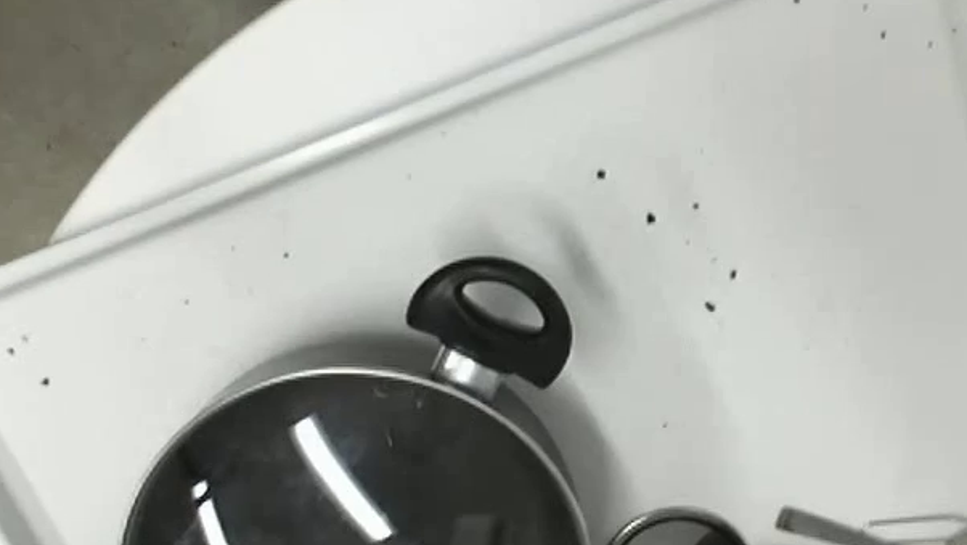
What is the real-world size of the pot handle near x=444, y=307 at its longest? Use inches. 3.1
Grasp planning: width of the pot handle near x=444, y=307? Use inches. 2.1
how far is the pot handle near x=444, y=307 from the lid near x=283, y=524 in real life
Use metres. 0.164
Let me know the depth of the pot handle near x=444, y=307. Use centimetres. 58.1
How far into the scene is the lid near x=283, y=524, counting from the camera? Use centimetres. 64.9
